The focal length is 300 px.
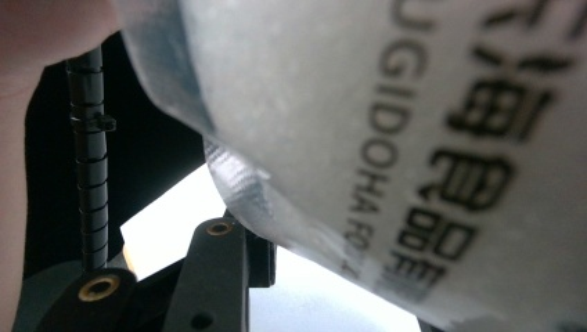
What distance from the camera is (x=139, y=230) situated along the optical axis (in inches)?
14.22

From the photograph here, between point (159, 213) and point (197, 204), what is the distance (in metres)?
0.053

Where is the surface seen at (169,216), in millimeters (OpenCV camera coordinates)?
(-147, 61, 358)

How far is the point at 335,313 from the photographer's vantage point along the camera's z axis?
220mm

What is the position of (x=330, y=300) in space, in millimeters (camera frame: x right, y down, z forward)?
(28, 103, 227)

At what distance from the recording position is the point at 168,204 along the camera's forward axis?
376 millimetres

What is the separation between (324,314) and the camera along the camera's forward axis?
0.221 meters

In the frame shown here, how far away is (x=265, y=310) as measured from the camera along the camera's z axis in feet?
0.786

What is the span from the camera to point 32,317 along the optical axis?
222 mm

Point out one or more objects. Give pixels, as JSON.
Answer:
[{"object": "pouch", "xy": [388, 132]}]

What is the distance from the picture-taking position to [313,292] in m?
0.236

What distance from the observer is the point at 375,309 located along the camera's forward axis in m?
0.212
